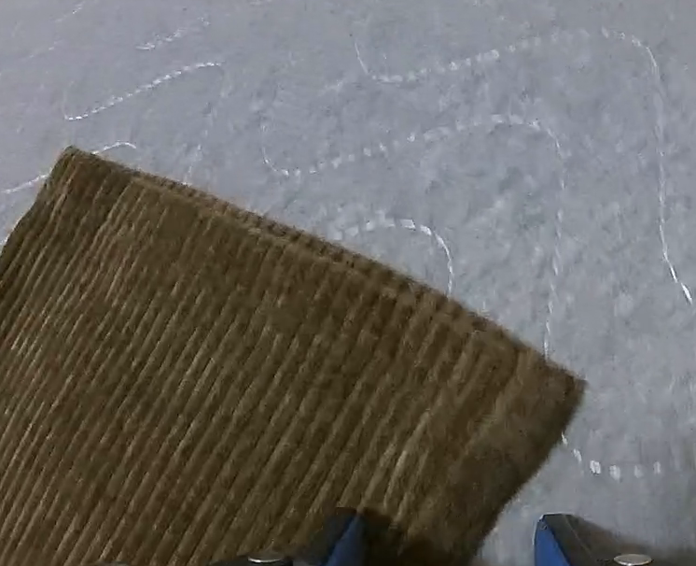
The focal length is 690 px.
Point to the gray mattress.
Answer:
(644, 17)

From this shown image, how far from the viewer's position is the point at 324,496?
16.2 centimetres

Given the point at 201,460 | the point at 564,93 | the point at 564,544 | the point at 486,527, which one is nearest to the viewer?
the point at 564,544

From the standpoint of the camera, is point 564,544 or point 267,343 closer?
point 564,544

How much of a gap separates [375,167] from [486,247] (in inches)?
1.93

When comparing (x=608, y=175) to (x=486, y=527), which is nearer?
(x=486, y=527)

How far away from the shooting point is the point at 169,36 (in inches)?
11.96

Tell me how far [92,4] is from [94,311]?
0.737ft

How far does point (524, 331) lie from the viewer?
0.173 metres

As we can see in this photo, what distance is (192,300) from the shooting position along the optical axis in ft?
0.673

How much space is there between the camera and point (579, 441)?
154 mm

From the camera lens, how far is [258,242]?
0.206 m

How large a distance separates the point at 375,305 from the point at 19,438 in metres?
0.125

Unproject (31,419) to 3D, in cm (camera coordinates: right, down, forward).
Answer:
(-10.4, 4.1, 20.7)

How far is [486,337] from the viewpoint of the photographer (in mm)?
169

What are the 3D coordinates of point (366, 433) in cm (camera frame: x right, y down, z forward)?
(0.4, 3.6, 16.7)

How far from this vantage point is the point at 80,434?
0.197 m

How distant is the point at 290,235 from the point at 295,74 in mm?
84
